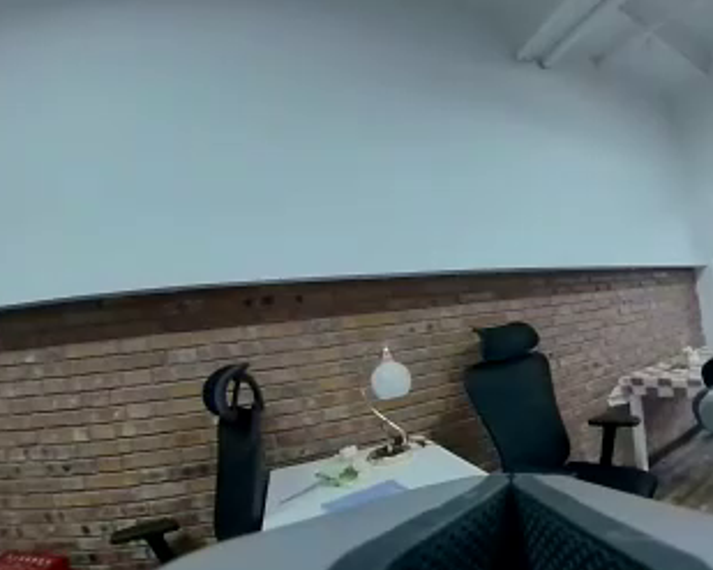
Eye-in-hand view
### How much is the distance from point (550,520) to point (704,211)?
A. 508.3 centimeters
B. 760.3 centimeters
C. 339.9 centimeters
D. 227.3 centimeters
C

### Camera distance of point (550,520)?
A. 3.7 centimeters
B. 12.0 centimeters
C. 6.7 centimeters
C

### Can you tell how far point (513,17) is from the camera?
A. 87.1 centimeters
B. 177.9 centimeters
B

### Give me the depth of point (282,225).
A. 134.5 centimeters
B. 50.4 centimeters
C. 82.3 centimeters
A

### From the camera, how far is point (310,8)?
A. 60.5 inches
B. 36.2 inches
A

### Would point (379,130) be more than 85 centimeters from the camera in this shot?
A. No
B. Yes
B

